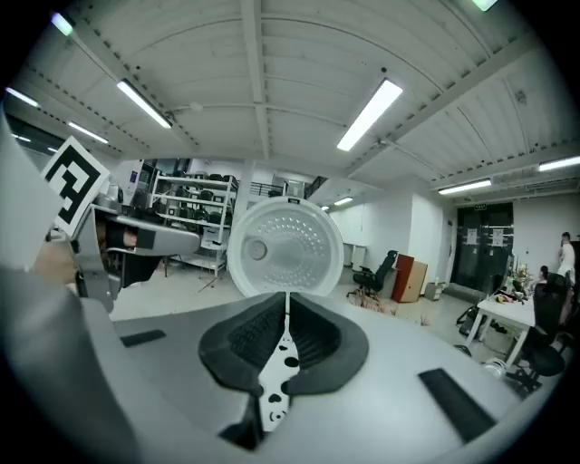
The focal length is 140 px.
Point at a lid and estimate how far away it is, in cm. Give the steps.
Position in the image: (285, 246)
Opposite edges: (228, 246), (341, 245)
Apparent span = √((341 − 228)² + (246 − 245)²) = 113 px
True span ≈ 25.9 cm
Depth = focal length × true span / apparent span = 140 × 25.9 / 113 = 32.1 cm
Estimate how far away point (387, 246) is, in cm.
291.9
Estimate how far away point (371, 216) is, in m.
3.69
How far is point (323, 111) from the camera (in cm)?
155.9
